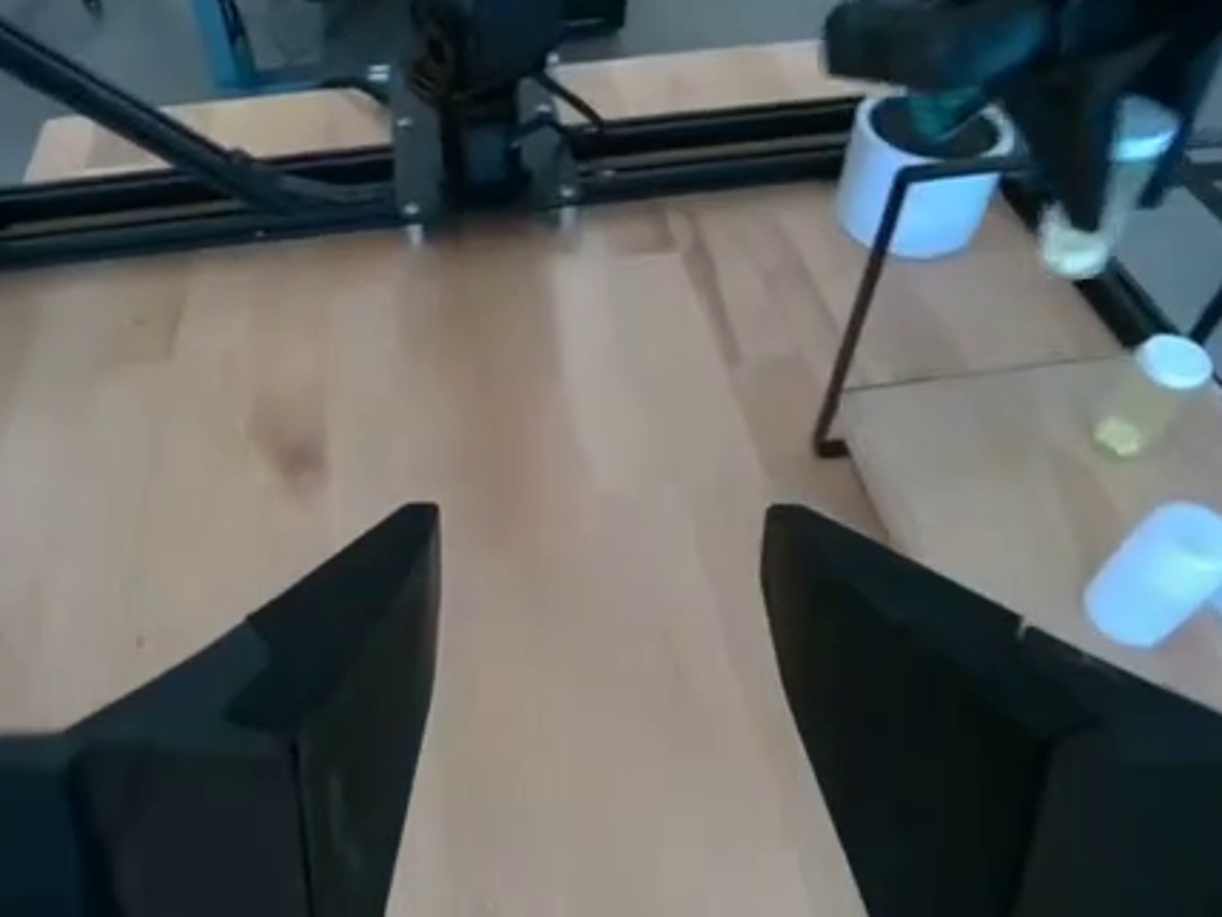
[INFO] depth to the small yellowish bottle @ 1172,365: 40.3 centimetres
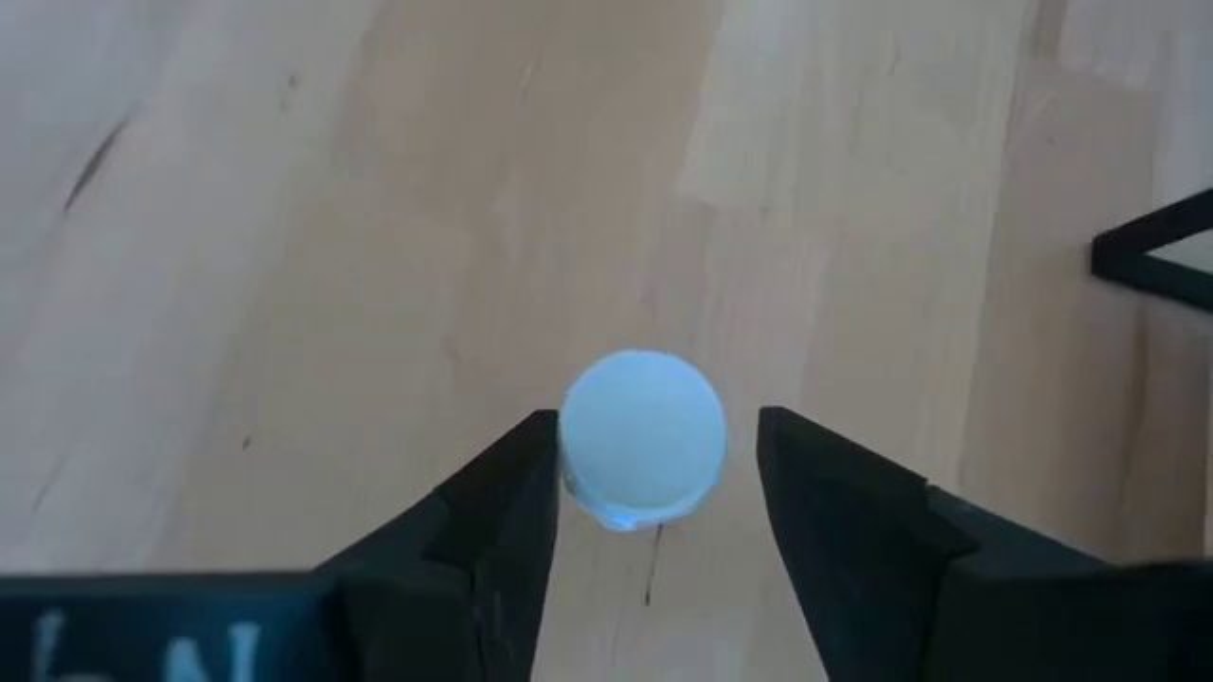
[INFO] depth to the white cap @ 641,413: 9.4 centimetres
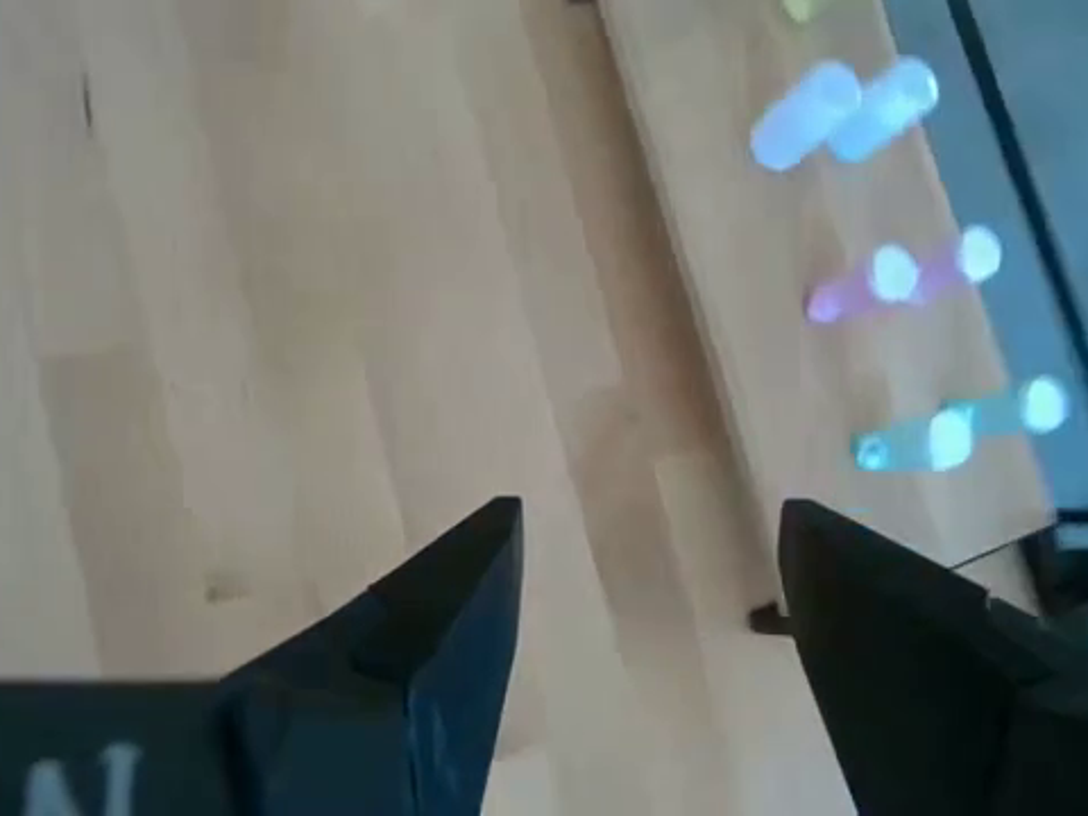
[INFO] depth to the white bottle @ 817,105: 38.2 centimetres
